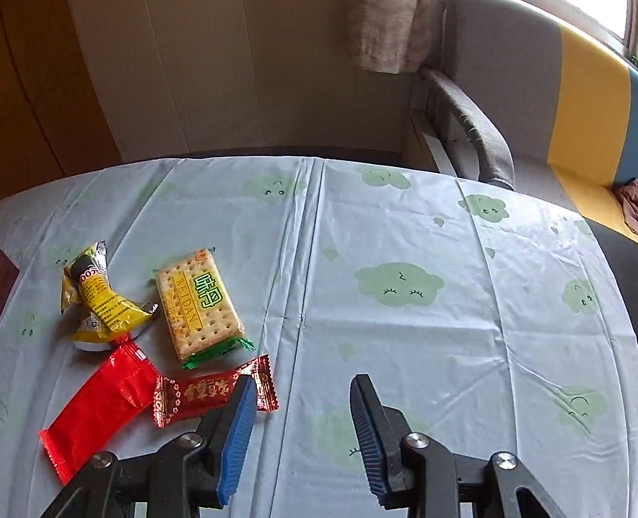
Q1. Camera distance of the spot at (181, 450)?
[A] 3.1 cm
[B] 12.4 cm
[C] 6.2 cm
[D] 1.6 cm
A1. C

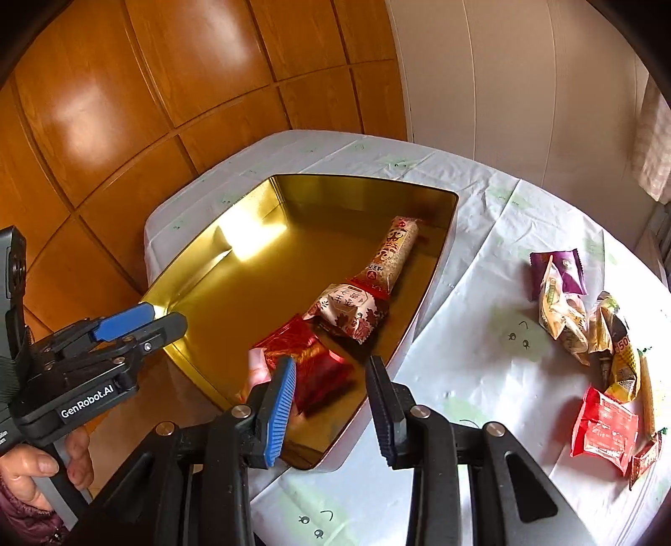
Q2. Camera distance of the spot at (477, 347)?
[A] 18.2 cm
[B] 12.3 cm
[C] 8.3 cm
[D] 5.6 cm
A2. A

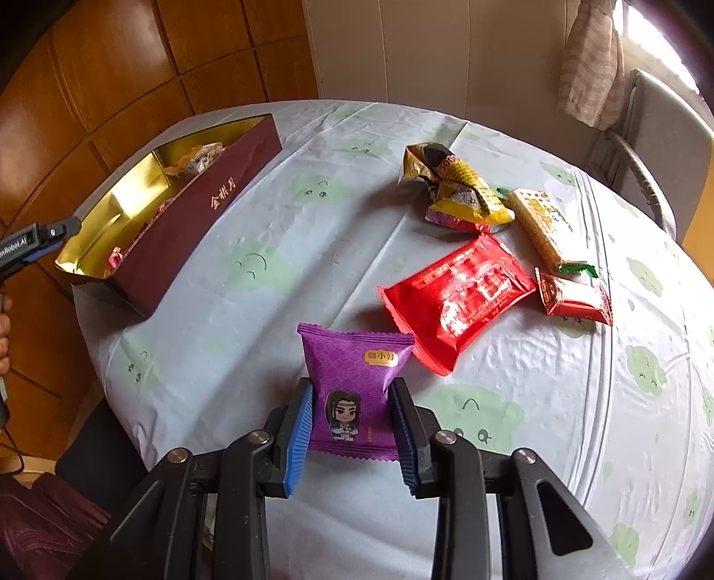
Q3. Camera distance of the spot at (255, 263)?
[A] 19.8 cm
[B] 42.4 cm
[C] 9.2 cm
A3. A

